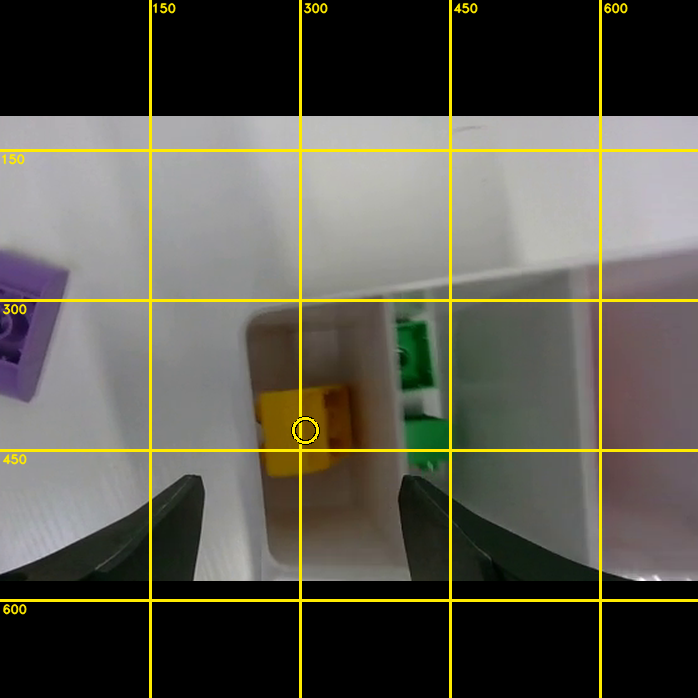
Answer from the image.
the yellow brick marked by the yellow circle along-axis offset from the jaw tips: 3.8 centimetres.
